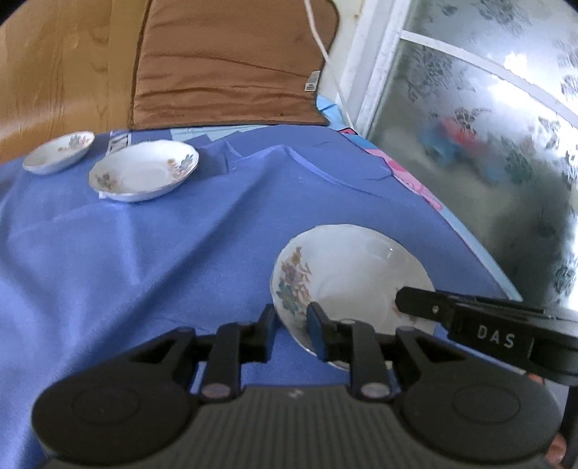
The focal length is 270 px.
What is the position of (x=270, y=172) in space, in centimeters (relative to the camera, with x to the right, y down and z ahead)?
(-2.5, -7.3, 25.5)

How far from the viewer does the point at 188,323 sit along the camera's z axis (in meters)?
0.146

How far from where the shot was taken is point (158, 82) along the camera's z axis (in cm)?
34.1

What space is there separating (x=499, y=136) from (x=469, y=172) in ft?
0.309

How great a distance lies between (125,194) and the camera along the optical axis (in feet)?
0.622

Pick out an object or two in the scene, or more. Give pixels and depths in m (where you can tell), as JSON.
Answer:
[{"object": "white floral plate", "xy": [356, 274], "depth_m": 0.183}, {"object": "frosted window", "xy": [488, 144]}, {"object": "brown cushion", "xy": [228, 65], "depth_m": 0.380}, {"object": "wooden board", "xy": [54, 72]}]

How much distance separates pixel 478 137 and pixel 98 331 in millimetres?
544

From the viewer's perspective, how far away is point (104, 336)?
11.4cm

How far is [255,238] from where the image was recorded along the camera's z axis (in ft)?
0.672

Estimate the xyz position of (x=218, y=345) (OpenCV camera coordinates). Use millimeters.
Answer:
(-26, 32, 82)

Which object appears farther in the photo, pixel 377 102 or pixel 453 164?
pixel 377 102

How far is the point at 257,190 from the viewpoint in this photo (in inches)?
9.32

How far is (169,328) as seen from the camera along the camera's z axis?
14.0cm

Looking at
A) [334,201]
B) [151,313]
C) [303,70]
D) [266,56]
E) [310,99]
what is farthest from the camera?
[310,99]

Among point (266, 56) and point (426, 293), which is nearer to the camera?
point (426, 293)

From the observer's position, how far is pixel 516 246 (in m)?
0.350

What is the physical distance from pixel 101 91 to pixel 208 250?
0.391 meters

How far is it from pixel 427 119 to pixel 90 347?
1.909 feet
